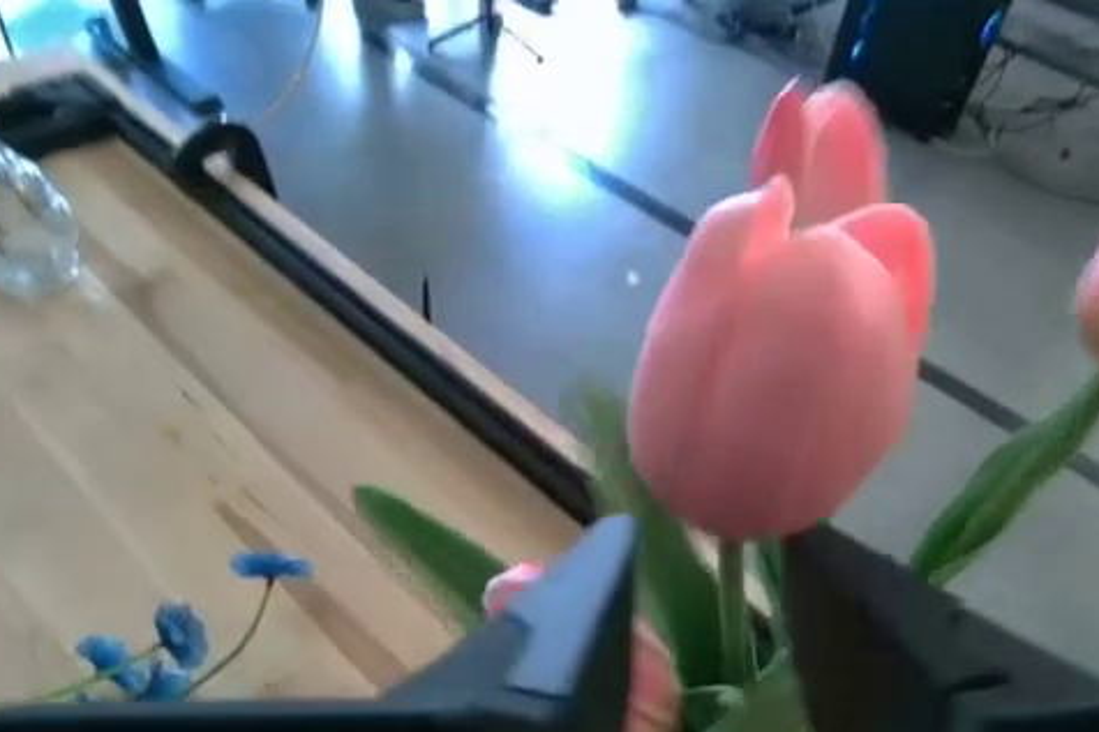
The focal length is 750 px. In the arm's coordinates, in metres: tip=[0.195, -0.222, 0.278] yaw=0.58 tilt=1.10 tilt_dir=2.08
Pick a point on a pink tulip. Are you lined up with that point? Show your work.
Pink tulip: pixel (783, 359)
Going straight down, the gripper lands at: (721, 546)
Offset right in the image ≈ -0.001 m
Offset up in the image ≈ -0.002 m
Image right, in the arm's axes = (cos(yaw), sin(yaw)) = (cos(0.58), sin(0.58)) = (0.836, 0.548)
Image up, in the arm's axes = (-sin(yaw), cos(yaw)) = (-0.548, 0.836)
Move = offset right × image right + offset up × image up = -0.001 × (0.836, 0.548) + (-0.002) × (-0.548, 0.836) = (0.000, -0.002) m
Target = tip + move = (0.195, -0.222) + (0.000, -0.002) = (0.195, -0.224) m
Length of the move = √(0.000² + (-0.002)²) = 0.002 m
Lined up (within 0.02 m)? 0.002 < 0.02, so yes
